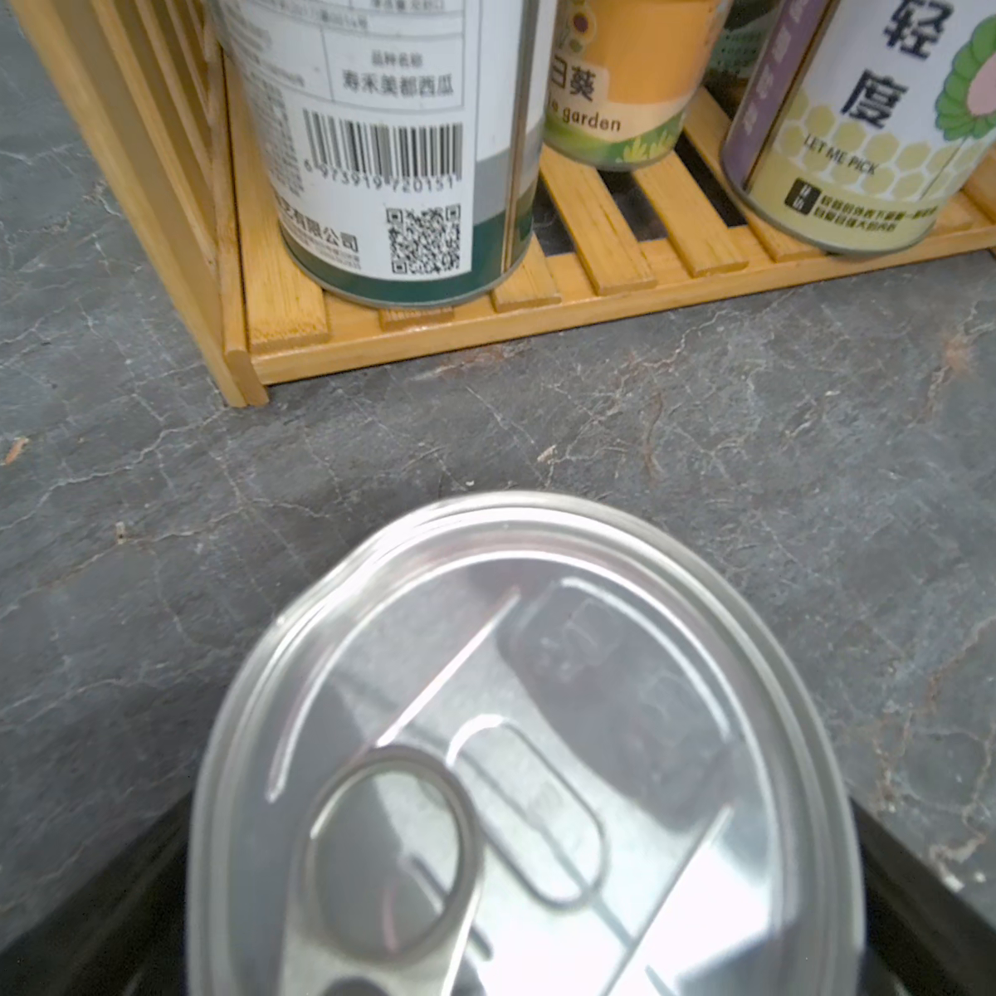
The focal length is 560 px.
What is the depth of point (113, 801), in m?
0.113
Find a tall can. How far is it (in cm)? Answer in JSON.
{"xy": [393, 95], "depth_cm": 10.4}
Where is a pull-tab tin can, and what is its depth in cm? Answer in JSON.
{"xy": [442, 866], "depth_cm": 6.6}
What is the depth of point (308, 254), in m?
0.145
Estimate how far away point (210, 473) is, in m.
0.148
